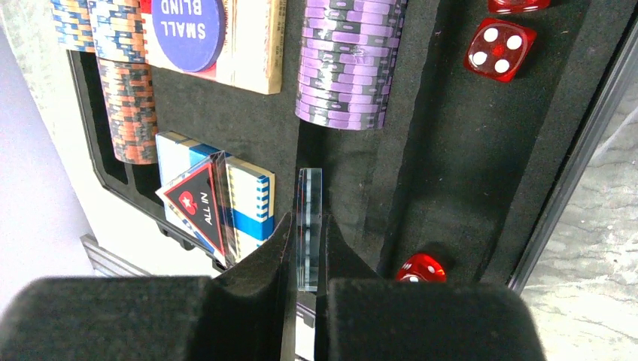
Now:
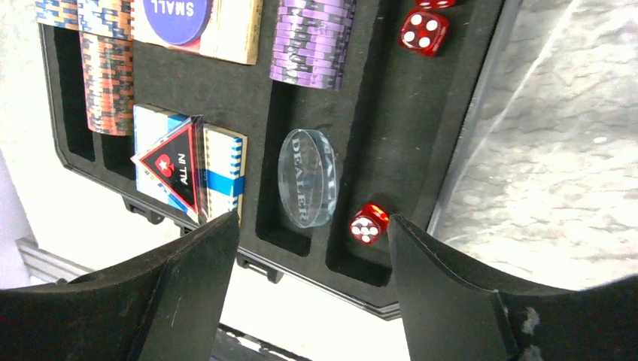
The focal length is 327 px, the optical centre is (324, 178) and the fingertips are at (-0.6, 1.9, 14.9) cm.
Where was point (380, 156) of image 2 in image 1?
[435, 200]
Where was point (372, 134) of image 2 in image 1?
[424, 173]
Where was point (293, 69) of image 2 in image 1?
[322, 108]
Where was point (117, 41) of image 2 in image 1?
[134, 66]
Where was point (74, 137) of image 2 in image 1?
[108, 159]
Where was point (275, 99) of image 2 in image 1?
[305, 133]
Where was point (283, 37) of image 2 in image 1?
[309, 67]
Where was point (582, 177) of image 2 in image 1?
out of view
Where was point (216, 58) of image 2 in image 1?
[234, 86]
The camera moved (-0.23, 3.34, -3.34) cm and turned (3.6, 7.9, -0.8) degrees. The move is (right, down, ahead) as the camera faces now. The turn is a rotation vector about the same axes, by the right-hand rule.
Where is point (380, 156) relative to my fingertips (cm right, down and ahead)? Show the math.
Same point in image 1: (435, 200)
Lens distortion: small
Without the rotation = (435, 200) rotated by (-3.6, -7.9, 0.8) degrees = (387, 221)
Parallax in y = 221 − 156 = 65 px
Pixels from centre = 221 − 178 = 43 px
Depth = (focal length × move down − pixels from centre × move ahead) / parallax = (327 × 3.34 − 43 × (-3.34)) / 65 = (1092.18 − (-143.62)) / 65 = 1235.8 / 65 = 19.0 cm
Right of the camera = (x − centre x) × depth / focal length = (380 − 324) × 19.0 / 327 = 3.3 cm
Down from the camera = (y − centre y) × depth / focal length = (156 − 178) × 19.0 / 327 = -1.3 cm
From the fingertips = (right, down, depth) − fingertips = (3.3, -1.3, 19.0) − (-0.6, 1.9, 14.9) = (3.9, -3.2, 4.1) cm
If I closed now, would that point be between the fingertips? no
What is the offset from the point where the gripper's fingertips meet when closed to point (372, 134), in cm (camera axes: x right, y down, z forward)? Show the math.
Same point in image 1: (424, 173)
Lens distortion: small
Without the rotation = (424, 173) rotated by (-3.6, -7.9, 0.8) degrees = (376, 194)
Parallax in y = 194 − 134 = 60 px
Pixels from centre = 194 − 178 = 16 px
Depth = (focal length × move down − pixels from centre × move ahead) / parallax = (327 × 3.34 − 16 × (-3.34)) / 60 = (1092.18 − (-53.44)) / 60 = 1145.62 / 60 = 19.1 cm
Right of the camera = (x − centre x) × depth / focal length = (372 − 324) × 19.1 / 327 = 2.8 cm
Down from the camera = (y − centre y) × depth / focal length = (134 − 178) × 19.1 / 327 = -2.6 cm
From the fingertips = (right, down, depth) − fingertips = (2.8, -2.6, 19.1) − (-0.6, 1.9, 14.9) = (3.4, -4.5, 4.2) cm
If I closed now, would that point be between the fingertips? no
